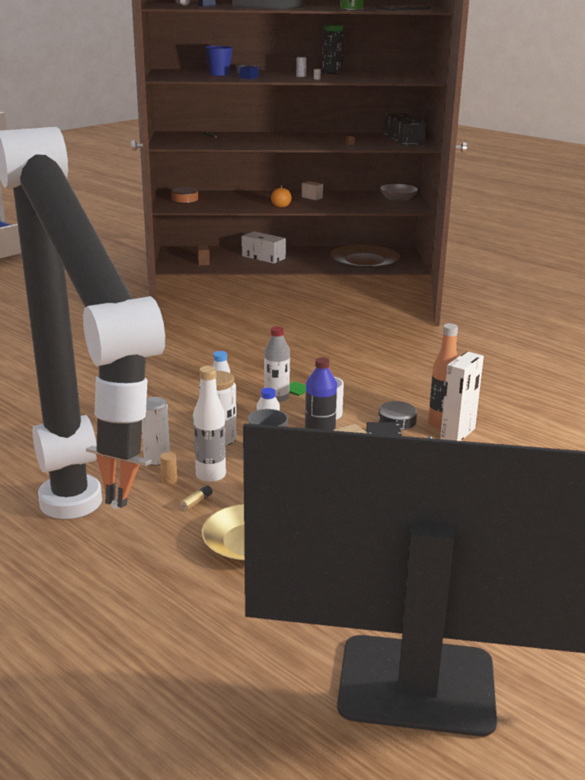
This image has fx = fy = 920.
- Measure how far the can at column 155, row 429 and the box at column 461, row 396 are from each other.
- roughly 63 cm
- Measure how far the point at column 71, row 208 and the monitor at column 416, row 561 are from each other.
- roughly 73 cm
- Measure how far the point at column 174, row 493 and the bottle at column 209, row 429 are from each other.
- roughly 14 cm
